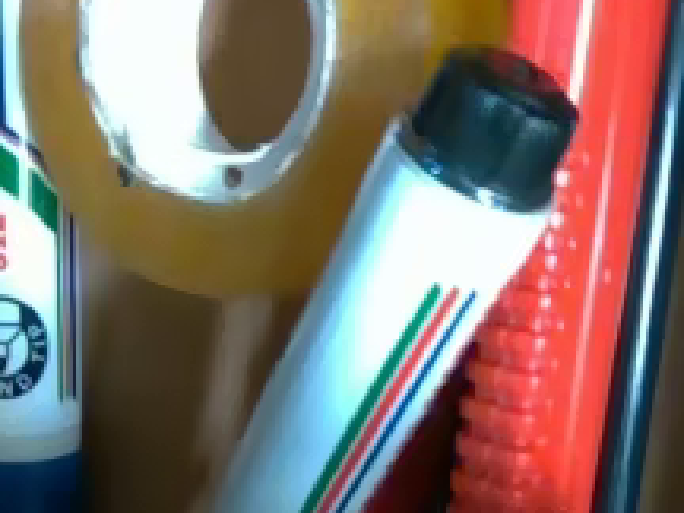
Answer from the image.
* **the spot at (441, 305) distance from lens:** 8 cm.
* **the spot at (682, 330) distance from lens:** 14 cm.
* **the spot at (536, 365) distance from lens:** 10 cm.
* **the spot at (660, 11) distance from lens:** 11 cm.
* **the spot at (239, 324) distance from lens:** 14 cm.
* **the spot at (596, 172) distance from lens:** 10 cm.
